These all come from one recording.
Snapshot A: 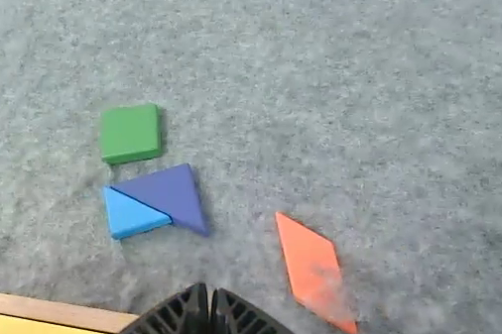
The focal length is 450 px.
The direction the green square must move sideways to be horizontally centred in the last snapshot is right.
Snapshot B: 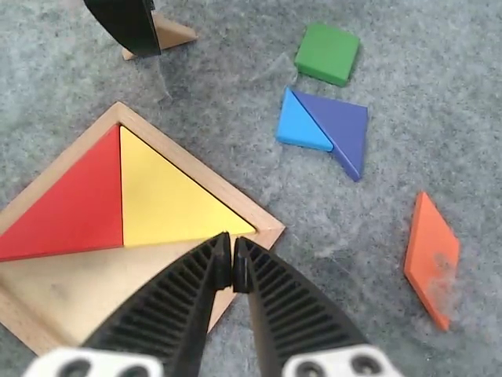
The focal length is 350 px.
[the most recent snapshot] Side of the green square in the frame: right.
